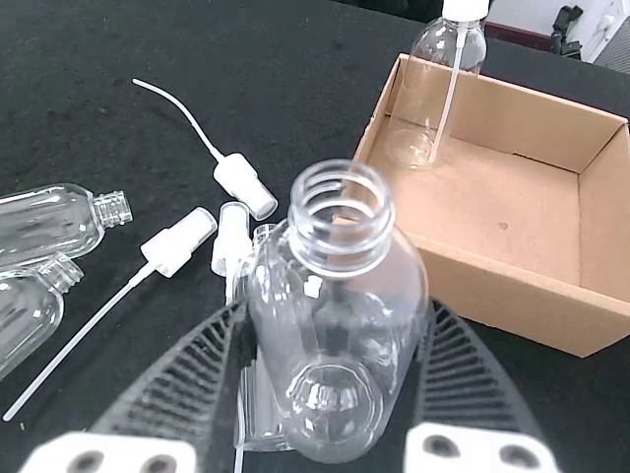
> Depth reading at the cardboard box seen at <512, 223>?
A) 0.60 m
B) 0.08 m
C) 0.30 m
D) 0.15 m
C)
> closest to cam between the spot at pixel <466, 411> and the spot at pixel <45, 308>?
A) the spot at pixel <45, 308>
B) the spot at pixel <466, 411>
B)
> I'd like to know the distance between the cardboard box seen at <512, 223> and the spot at pixel <45, 308>.
A) 0.09 m
B) 0.16 m
C) 0.29 m
C)
